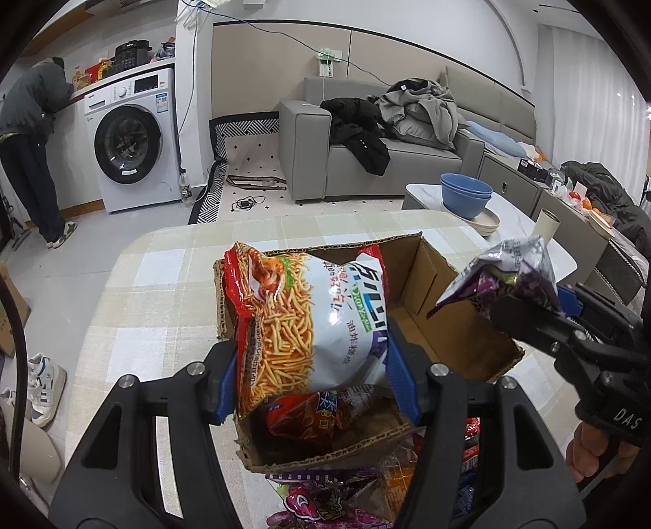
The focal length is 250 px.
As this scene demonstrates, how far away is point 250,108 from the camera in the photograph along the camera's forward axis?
1960 mm

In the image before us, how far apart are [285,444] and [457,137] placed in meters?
2.542

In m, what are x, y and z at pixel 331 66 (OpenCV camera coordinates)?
(0.120, -1.795, 1.868)

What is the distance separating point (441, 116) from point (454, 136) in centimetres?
22.8

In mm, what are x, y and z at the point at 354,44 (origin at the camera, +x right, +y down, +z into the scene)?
(349, -2041, 1750)

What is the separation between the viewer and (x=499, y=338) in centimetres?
19.5

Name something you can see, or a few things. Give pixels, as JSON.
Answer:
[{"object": "open cardboard box", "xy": [448, 322]}, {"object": "red snack bag", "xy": [303, 419]}]

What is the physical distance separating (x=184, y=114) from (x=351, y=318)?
1879 mm

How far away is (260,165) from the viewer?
7.214 feet

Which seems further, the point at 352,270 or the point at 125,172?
the point at 125,172

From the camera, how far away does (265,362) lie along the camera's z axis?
8.9cm

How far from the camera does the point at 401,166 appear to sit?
5.620ft

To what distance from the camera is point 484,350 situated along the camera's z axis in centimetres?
21.4

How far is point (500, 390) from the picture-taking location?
0.194 feet

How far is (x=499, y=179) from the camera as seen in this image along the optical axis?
1450 mm

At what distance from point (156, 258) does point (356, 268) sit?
1.401ft

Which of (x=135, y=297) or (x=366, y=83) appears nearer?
(x=135, y=297)

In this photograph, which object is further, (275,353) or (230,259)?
(230,259)
